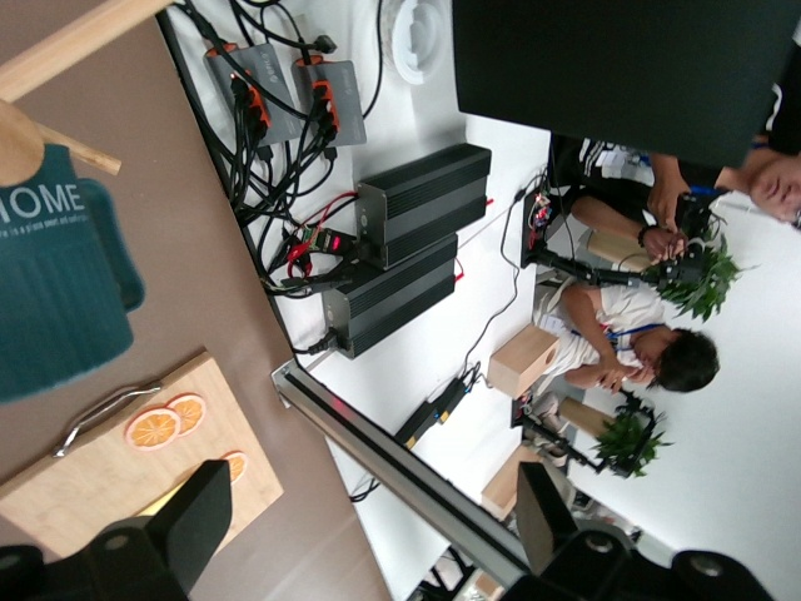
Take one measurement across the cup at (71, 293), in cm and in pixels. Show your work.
Physical size: about 9.4 cm
Opposite edges: (71, 165), (71, 380)
Size in pixels = 380 - 165 = 215 px
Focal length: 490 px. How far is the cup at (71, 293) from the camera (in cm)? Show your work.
Distance = focal length * physical size / size in pixels = 490 * 9.4 / 215 = 21.4 cm
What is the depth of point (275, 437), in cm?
73.7
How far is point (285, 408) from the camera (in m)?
0.727
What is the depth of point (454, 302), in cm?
99.7
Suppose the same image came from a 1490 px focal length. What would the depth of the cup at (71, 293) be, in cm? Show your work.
Distance = focal length * physical size / size in pixels = 1490 * 9.4 / 215 = 65.1 cm
